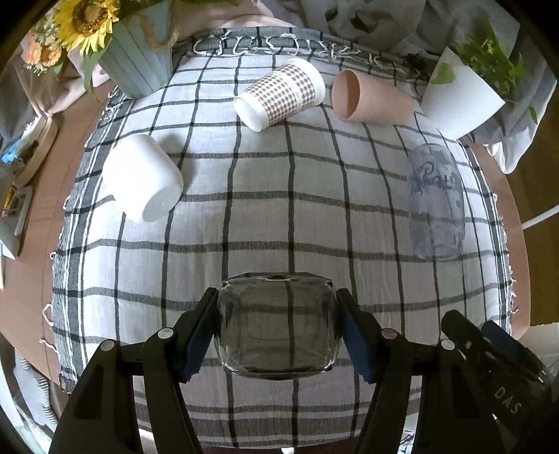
* **farther item, pixel 272,94 vs pixel 137,145:** pixel 272,94
* **pixel 272,94 to pixel 162,210 straight line (cm):** 16.1
* **camera depth of pixel 255,226 (cm):** 20.1
